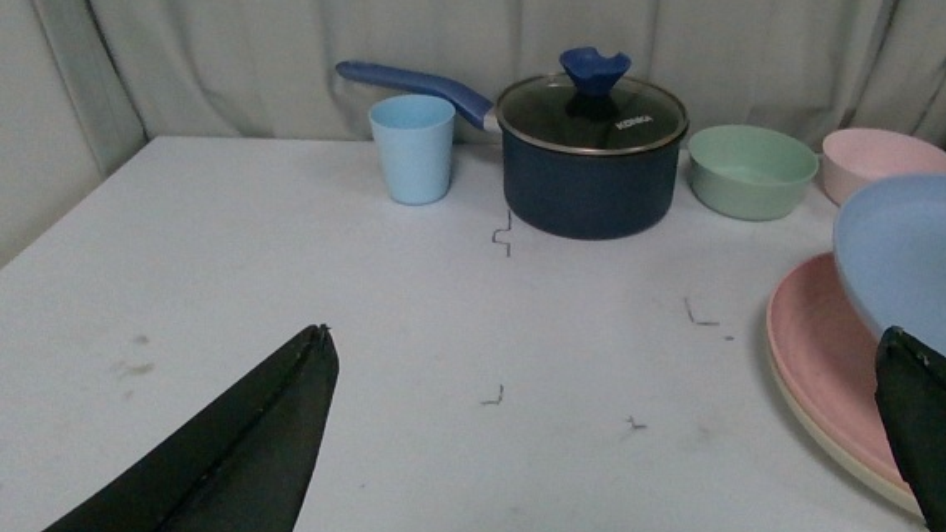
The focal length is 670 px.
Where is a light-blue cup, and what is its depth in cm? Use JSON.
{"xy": [411, 125], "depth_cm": 63.0}
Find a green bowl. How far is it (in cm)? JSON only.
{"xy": [743, 183], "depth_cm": 58.4}
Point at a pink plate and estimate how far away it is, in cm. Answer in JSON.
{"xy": [822, 348], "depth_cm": 44.3}
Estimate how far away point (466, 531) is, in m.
0.348
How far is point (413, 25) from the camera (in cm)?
62.6
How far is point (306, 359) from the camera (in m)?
0.090
